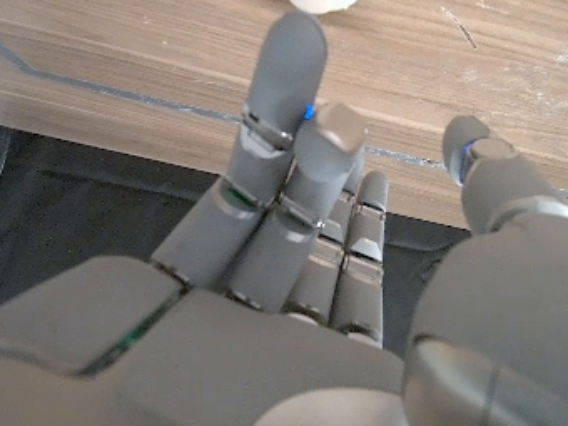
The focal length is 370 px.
If I drew a straight line from the surface at (134, 97) to the surface at (229, 0), how long would it be (centimeters)?

21.6

What's the depth to the surface at (229, 0) (centimeters)?

23.2

Is the surface at (122, 94) more remote from the camera than the surface at (326, 9)? True or false?

true

How far do you reckon the surface at (326, 9) is from the surface at (503, 15) (centimeters)?

9.3

Which is closer to where the photo was taken from, the surface at (503, 15) or the surface at (24, 167)?

surface at (503, 15)

Along the viewing direction, how far away is the surface at (59, 2) (centimeters)?

28.3

